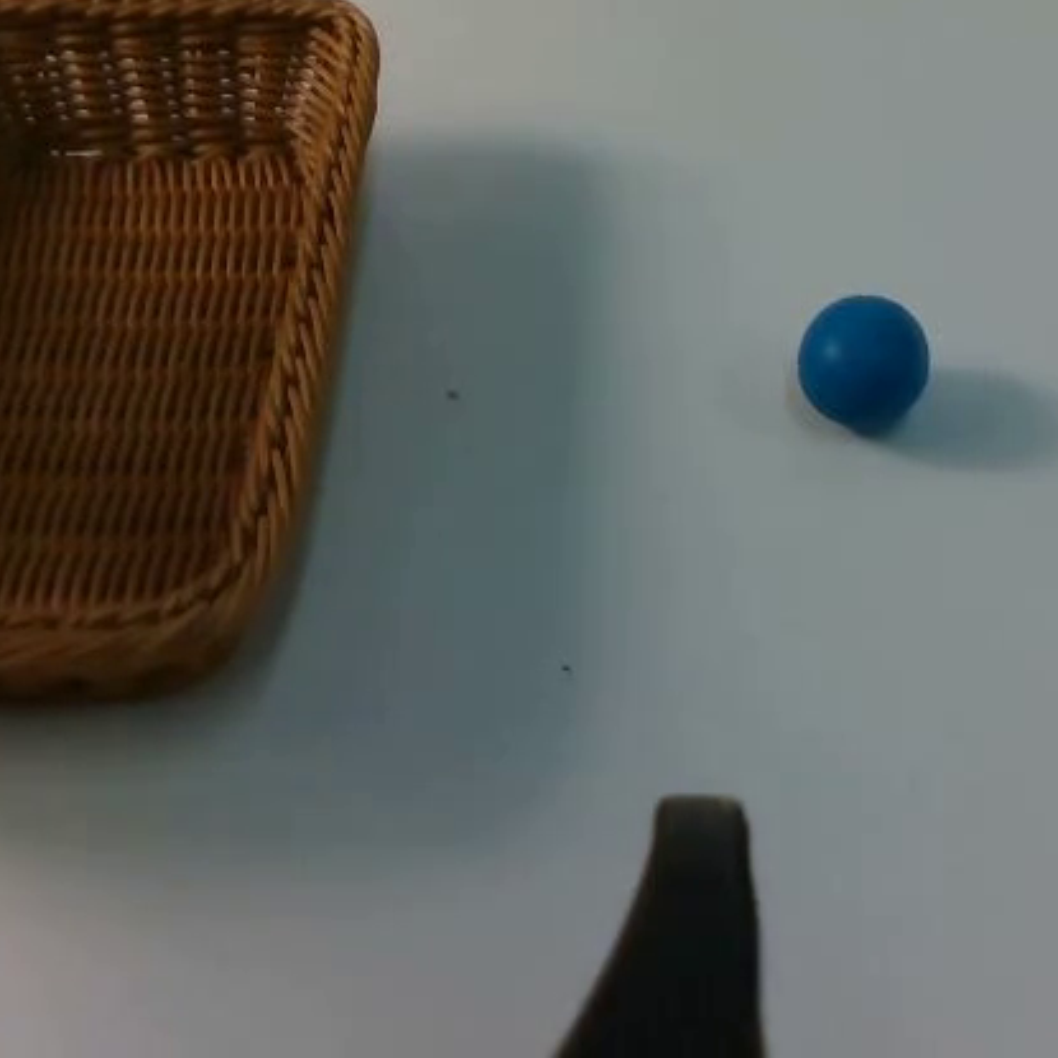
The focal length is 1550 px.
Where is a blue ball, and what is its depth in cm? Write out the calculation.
Location: (862, 355)
Opposite edges: (805, 332), (922, 390)
Span in the image = √((922 − 805)² + (390 − 332)²) = 131 px
Physical span ≈ 4.2 cm
Depth = focal length × physical span ÷ span in the image = 1550 × 4.2 ÷ 131 = 49.7 cm
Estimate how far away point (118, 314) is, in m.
0.553
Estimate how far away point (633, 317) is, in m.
0.563
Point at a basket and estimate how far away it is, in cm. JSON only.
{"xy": [75, 192], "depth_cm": 59.7}
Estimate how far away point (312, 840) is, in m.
0.429
